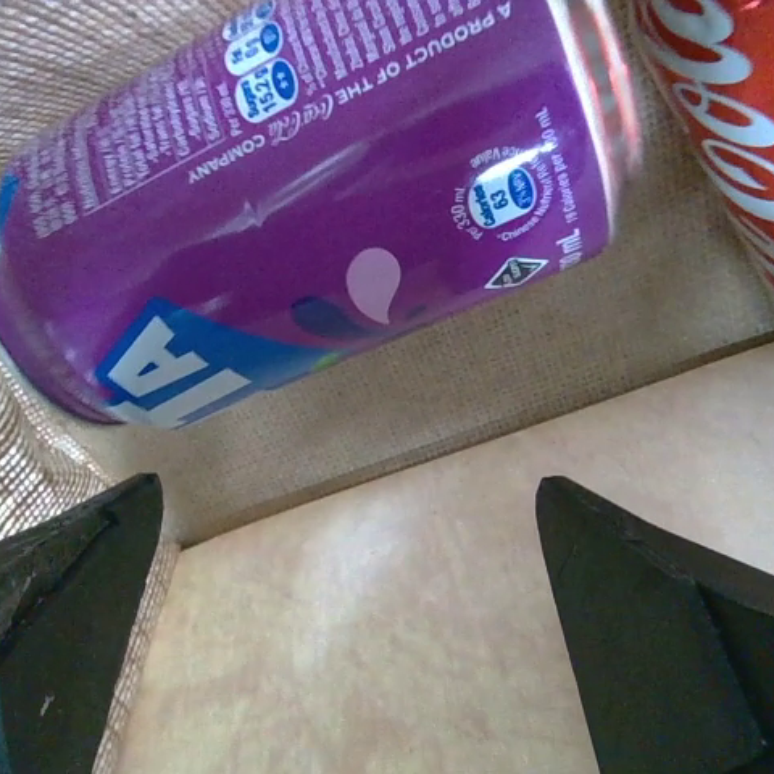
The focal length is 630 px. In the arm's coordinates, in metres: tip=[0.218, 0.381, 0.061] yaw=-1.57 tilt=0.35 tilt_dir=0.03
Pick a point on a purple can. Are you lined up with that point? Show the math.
Purple can: pixel (336, 173)
Spot straight below the gripper: (353, 390)
Offset right in the image ≈ -0.001 m
Offset up in the image ≈ 0.073 m
Image right, in the arm's axes = (cos(yaw), sin(yaw)) = (cos(-1.57), sin(-1.57)) = (0.001, -1.000)
Image up, in the arm's axes = (-sin(yaw), cos(yaw)) = (1.000, 0.001)
Move = offset right * image right + offset up * image up = -0.001 * (0.001, -1.000) + 0.073 * (1.000, 0.001) = (0.073, 0.001) m
New position = tip + move = (0.218, 0.381) + (0.073, 0.001) = (0.291, 0.382) m
Length of the move = sqrt(0.073^2 + 0.001^2) = 0.073 m
Lined up (within 0.02 m)? 0.073 >= 0.02, so no
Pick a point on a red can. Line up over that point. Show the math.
Red can: pixel (773, 81)
Spot straight below the gripper: (353, 390)
Offset right in the image ≈ 0.064 m
Offset up in the image ≈ 0.086 m
Image right, in the arm's axes = (cos(yaw), sin(yaw)) = (cos(-1.57), sin(-1.57)) = (0.001, -1.000)
Image up, in the arm's axes = (-sin(yaw), cos(yaw)) = (1.000, 0.001)
Move = offset right * image right + offset up * image up = 0.064 * (0.001, -1.000) + 0.086 * (1.000, 0.001) = (0.086, -0.064) m
New position = tip + move = (0.218, 0.381) + (0.086, -0.064) = (0.304, 0.317) m
Length of the move = sqrt(0.086^2 + (-0.064)^2) = 0.107 m
Already lined up (within 0.02 m)? 0.107 >= 0.02, so no
